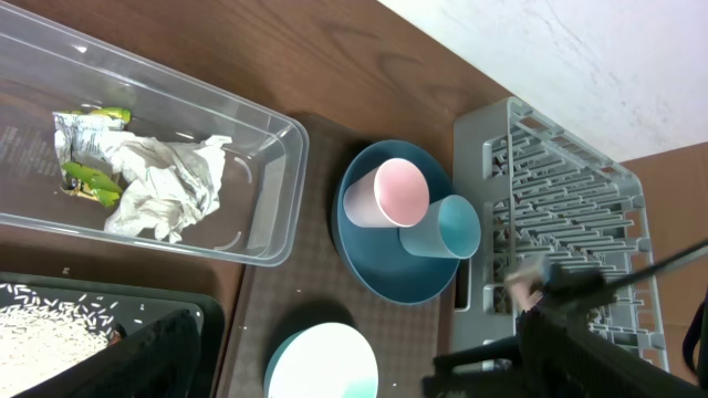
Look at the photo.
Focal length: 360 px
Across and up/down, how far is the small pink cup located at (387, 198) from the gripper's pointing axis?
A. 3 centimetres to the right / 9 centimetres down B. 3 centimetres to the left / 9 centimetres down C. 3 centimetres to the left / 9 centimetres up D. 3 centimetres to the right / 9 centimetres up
A
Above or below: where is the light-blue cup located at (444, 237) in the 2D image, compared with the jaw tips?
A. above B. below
A
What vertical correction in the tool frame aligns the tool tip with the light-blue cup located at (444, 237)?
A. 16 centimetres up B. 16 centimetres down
B
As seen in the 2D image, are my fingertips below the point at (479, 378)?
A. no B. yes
A
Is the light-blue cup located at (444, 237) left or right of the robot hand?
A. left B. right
B
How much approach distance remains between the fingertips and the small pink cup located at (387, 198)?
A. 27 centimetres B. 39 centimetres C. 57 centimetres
A
